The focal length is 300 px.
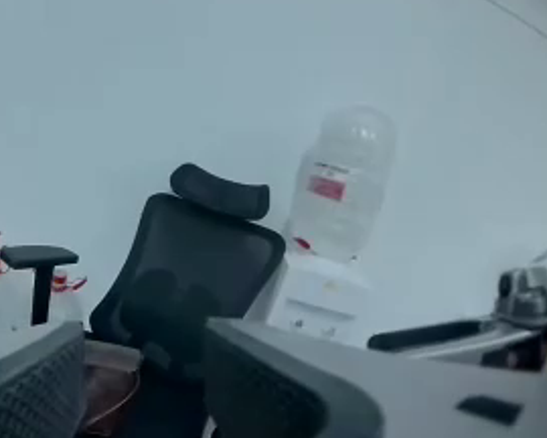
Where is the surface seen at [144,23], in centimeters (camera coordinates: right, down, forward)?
(-46.6, -80.1, 100.9)

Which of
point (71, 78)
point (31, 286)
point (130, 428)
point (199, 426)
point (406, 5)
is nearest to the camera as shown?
point (130, 428)

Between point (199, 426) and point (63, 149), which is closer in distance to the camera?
point (199, 426)

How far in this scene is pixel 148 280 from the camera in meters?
0.988

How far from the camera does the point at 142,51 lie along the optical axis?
1.031m

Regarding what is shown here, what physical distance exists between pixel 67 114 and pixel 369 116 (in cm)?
116.1

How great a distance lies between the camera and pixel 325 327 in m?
1.063

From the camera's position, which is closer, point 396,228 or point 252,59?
point 252,59

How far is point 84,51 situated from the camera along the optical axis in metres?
0.978

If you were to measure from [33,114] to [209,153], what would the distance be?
81.5 cm

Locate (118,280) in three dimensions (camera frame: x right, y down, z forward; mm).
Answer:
(-510, 232, 962)

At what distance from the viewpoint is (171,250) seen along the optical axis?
104.6 centimetres

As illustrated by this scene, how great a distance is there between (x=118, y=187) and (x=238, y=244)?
534mm

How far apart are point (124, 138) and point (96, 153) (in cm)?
14.0

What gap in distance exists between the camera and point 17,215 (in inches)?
41.50

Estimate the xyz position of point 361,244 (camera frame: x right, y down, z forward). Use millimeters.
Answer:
(308, 90, 1151)

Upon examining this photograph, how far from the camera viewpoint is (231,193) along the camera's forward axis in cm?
108.4

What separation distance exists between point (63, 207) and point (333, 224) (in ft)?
3.495

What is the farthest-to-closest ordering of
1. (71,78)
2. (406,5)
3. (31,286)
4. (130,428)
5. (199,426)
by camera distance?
1. (406,5)
2. (71,78)
3. (31,286)
4. (199,426)
5. (130,428)

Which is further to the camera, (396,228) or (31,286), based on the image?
(396,228)

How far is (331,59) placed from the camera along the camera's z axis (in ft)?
3.859

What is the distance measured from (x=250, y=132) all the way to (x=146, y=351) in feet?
2.900

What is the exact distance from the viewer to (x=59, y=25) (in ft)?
3.043
